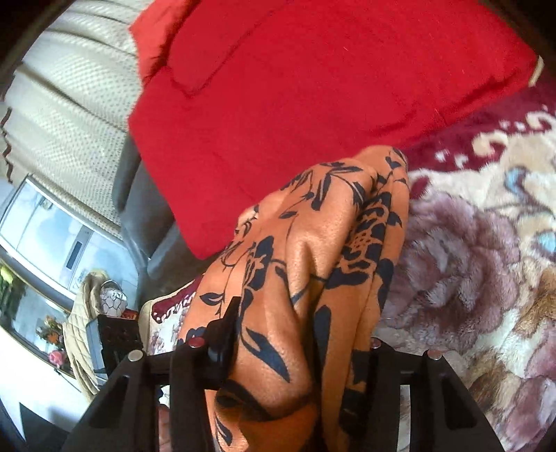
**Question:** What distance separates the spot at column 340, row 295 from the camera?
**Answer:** About 7.4 cm.

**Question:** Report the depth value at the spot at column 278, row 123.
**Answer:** About 30.6 cm.

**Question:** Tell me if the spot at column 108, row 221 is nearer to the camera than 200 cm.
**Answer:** Yes.

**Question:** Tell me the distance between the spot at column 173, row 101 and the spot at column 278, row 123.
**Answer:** About 28.9 cm.

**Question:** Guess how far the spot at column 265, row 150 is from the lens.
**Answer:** About 33.6 cm.

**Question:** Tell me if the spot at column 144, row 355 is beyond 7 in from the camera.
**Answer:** No.

